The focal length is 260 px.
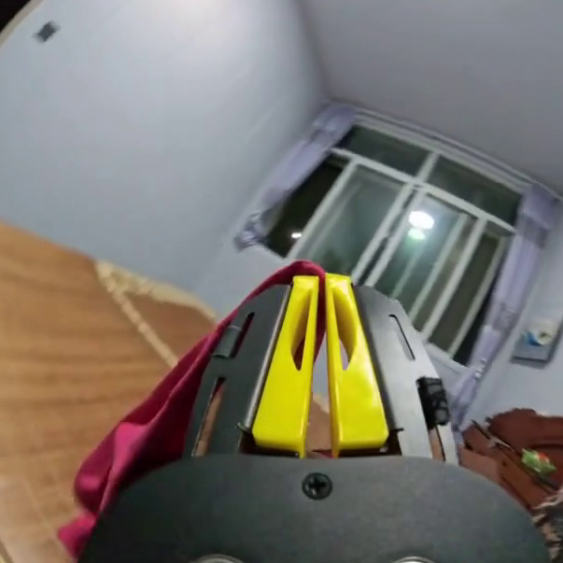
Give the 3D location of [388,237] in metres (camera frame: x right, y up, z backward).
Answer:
(1.639, 0.682, -3.786)

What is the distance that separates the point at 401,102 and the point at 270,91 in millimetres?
2179

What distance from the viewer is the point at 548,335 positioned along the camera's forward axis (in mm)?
1897

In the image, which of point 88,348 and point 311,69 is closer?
point 88,348

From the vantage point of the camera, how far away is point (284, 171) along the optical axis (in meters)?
4.422

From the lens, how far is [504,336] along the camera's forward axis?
264.3 cm

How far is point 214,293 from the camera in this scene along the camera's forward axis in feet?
13.955

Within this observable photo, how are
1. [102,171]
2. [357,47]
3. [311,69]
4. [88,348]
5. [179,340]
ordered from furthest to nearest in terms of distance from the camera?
[311,69] > [357,47] > [102,171] > [179,340] > [88,348]

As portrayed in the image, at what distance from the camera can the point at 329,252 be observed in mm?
4065

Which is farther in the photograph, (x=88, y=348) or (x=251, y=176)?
(x=251, y=176)

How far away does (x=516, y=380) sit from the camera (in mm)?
2169

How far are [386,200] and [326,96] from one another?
2478 millimetres

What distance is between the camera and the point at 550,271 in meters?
2.303

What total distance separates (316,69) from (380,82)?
1.163 m

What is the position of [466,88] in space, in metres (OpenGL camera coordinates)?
(2.419, 2.674, -2.405)

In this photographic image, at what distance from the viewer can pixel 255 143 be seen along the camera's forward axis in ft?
12.561

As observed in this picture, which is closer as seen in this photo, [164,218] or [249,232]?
[164,218]

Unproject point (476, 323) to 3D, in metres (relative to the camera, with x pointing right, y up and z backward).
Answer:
(2.814, -0.623, -3.118)

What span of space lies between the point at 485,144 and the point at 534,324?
2.915 metres

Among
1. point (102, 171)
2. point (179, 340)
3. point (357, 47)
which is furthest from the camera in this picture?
point (357, 47)

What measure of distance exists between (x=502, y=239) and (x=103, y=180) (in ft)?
17.949

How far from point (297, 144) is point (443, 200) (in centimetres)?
279.3

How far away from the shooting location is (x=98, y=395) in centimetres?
82.7
